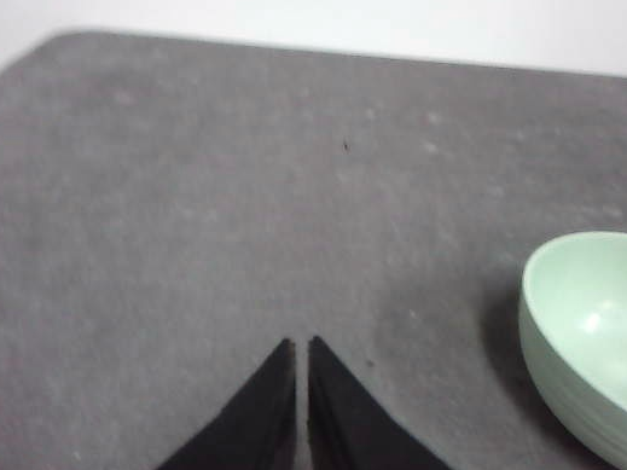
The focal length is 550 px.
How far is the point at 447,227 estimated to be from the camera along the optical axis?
382mm

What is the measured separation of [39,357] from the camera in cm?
25.5

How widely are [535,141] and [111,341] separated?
0.42m

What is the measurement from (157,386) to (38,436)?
50 millimetres

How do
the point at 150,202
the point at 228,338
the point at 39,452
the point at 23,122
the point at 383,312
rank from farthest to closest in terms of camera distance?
the point at 23,122 > the point at 150,202 > the point at 383,312 > the point at 228,338 > the point at 39,452

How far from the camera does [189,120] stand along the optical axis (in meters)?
0.48

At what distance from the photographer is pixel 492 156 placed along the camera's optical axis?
0.48 m

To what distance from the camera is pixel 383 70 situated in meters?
0.65

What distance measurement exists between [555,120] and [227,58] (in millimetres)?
361

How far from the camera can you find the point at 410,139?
496mm

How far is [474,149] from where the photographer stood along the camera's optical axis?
0.49 meters

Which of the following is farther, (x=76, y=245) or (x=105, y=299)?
(x=76, y=245)

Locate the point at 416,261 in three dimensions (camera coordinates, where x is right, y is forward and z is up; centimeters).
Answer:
(6.4, 34.6, -1.7)

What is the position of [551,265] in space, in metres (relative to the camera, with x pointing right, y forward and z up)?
(0.119, 0.280, -0.015)

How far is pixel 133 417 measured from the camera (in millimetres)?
234

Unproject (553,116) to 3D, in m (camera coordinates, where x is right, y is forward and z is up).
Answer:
(0.250, 0.577, 0.124)

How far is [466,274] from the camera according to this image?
1.118ft

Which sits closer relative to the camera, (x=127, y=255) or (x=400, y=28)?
(x=127, y=255)

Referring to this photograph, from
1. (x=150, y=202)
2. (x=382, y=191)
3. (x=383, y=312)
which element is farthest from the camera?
(x=382, y=191)

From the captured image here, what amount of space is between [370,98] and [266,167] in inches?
7.64

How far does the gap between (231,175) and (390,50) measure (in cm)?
38.2

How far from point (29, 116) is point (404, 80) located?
38.9 centimetres
